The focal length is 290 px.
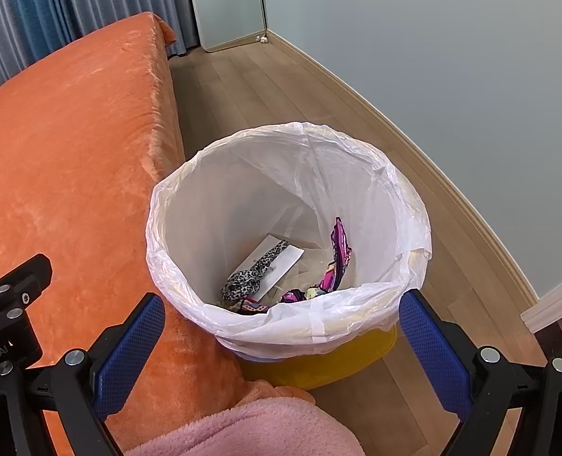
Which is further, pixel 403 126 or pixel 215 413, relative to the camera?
pixel 403 126

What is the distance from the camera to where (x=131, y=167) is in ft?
1.16

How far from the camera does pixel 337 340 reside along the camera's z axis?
0.19 metres

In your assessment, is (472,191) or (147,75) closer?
(147,75)

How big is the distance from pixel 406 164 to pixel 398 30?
50.6 centimetres

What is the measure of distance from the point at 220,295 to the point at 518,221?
843 mm

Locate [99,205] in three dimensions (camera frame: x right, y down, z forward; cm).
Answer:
(-22.9, -2.6, 31.6)

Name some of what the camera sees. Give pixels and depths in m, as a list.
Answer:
- bin (288,228): 0.408 m

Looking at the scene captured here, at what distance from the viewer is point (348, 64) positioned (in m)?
1.16

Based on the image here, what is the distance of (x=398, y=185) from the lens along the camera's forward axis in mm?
251

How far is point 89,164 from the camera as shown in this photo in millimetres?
366

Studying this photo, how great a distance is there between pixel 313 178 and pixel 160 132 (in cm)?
25.2

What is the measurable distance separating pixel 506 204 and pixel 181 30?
211.2 cm

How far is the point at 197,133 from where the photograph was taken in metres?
1.17

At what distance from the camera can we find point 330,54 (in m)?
1.26

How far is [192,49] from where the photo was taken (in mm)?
1794

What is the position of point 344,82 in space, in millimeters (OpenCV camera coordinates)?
(304, -696, 1255)

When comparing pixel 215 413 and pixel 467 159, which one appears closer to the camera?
pixel 215 413
